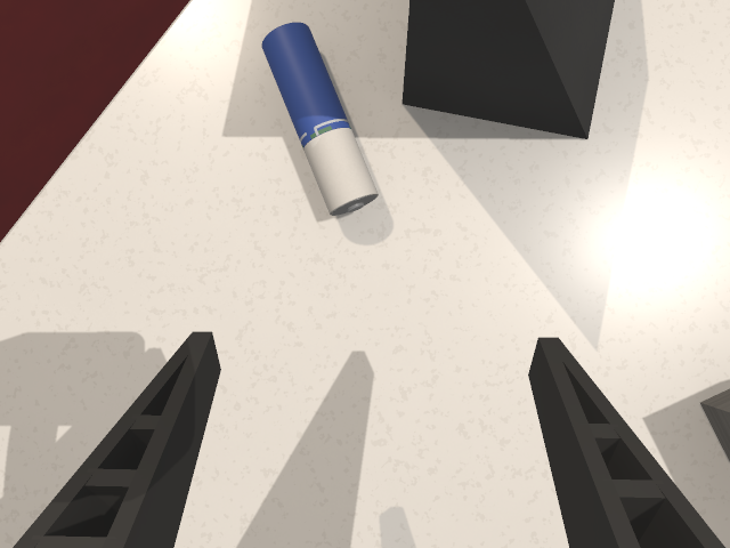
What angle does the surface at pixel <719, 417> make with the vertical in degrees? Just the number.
0
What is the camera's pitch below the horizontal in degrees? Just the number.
86
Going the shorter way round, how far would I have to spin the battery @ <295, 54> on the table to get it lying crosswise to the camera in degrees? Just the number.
68
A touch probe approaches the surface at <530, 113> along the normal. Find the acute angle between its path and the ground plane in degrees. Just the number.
0
